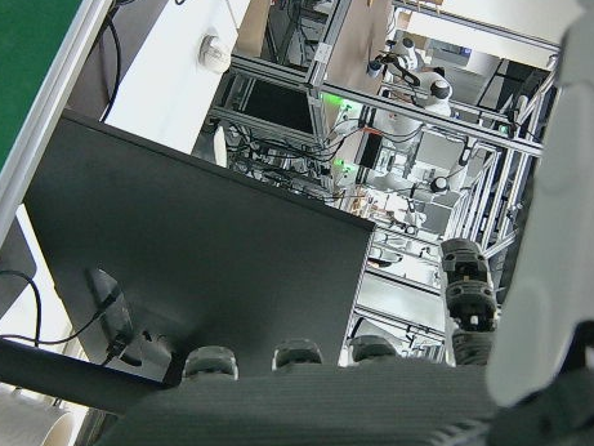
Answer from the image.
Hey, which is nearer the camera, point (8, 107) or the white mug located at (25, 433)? Point (8, 107) is closest.
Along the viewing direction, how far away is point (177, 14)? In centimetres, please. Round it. Point (177, 14) sits about 97 centimetres away.
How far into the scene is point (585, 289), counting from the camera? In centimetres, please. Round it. It's 8 centimetres away.
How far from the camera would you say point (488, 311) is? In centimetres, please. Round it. It's about 21 centimetres away.
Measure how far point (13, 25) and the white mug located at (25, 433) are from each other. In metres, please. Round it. approx 0.71 metres
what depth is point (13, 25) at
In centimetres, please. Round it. Maybe 21 centimetres.
